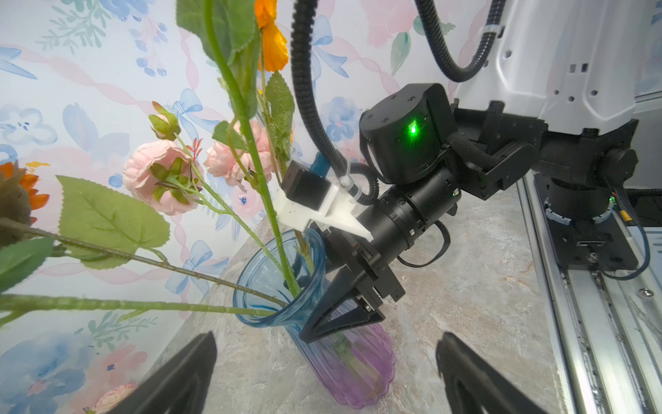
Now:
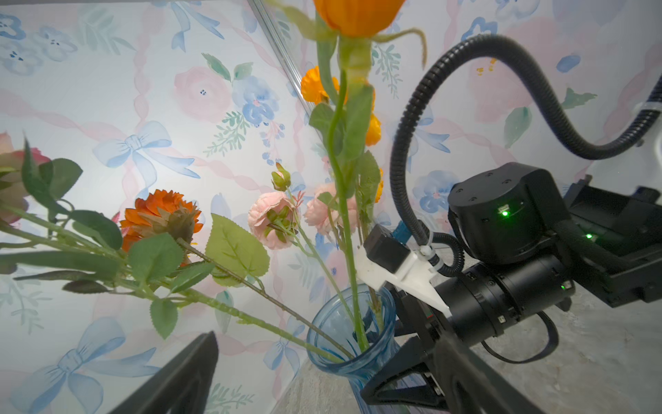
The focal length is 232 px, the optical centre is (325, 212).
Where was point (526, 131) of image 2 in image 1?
[406, 58]
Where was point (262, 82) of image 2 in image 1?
out of view
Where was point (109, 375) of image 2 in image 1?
out of view
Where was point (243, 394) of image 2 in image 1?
[143, 317]
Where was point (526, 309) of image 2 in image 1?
moved
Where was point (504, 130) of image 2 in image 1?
[391, 55]
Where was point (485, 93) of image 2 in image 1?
[375, 13]
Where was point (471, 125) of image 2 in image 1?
[365, 47]
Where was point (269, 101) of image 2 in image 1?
out of view
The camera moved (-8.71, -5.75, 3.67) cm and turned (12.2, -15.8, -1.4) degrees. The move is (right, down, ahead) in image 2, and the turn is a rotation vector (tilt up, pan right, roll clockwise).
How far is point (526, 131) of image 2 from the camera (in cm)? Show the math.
Match in image 1: (406, 58)
Lens distortion: small, but non-square pixels can throw off triangulation
Depth by eye ≈ 52.7 cm
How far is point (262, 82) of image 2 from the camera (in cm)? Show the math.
Match in image 1: out of view, so can't triangulate
Depth by eye ≈ 74.2 cm
